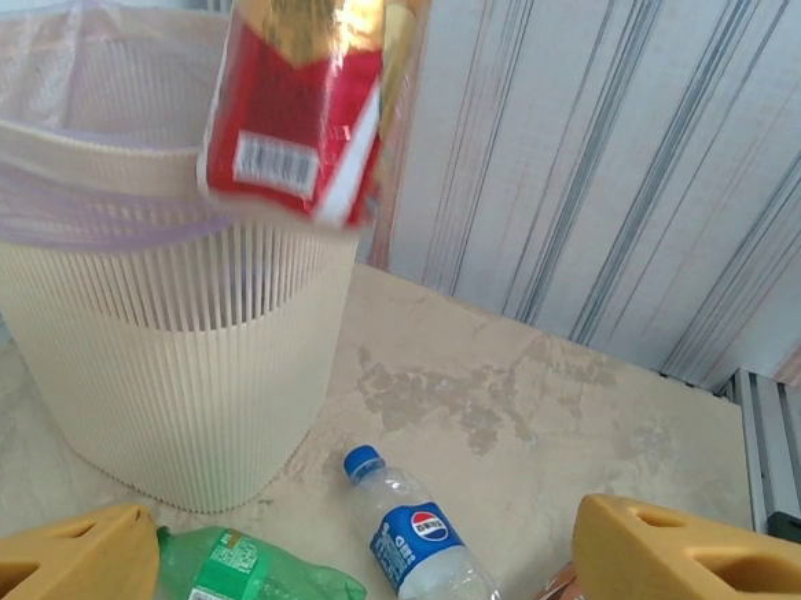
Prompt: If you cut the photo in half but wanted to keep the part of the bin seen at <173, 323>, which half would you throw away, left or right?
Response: Right.

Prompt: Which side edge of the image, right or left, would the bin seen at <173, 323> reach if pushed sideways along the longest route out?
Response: Right.

